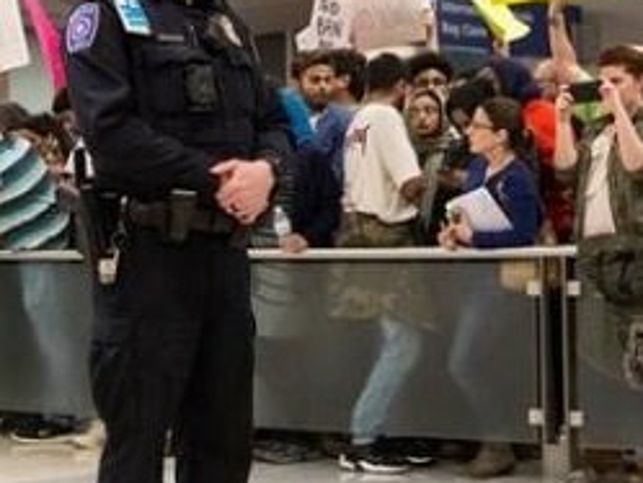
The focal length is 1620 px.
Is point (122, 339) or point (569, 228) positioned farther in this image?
point (569, 228)

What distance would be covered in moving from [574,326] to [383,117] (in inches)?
42.2

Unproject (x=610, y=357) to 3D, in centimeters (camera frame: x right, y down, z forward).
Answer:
(101, 41, 584)

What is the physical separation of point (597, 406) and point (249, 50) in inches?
110

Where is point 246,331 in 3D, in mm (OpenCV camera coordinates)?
(-161, 194, 3485)

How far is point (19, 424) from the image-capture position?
7.35 m

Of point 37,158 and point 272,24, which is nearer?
point 37,158

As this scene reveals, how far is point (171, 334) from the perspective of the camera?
3.31 m

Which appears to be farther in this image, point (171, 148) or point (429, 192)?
point (429, 192)

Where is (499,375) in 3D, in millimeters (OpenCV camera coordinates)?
(644, 487, 6005)

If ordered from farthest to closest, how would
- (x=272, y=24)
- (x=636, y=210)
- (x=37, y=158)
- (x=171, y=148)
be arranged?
(x=272, y=24), (x=37, y=158), (x=636, y=210), (x=171, y=148)

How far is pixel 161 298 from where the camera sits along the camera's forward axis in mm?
3303

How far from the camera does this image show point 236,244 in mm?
3426

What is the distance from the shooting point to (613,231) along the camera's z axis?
5.76 meters

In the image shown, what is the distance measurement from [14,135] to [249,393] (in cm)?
409

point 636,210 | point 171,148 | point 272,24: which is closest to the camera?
point 171,148

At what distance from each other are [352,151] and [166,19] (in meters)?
3.07

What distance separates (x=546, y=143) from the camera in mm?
6620

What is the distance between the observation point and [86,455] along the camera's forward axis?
6.73 metres

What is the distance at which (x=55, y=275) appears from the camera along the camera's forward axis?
7.01 meters

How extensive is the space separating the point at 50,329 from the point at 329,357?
1.38 metres

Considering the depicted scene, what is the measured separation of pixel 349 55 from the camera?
6835 millimetres

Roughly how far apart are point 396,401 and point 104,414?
296 cm
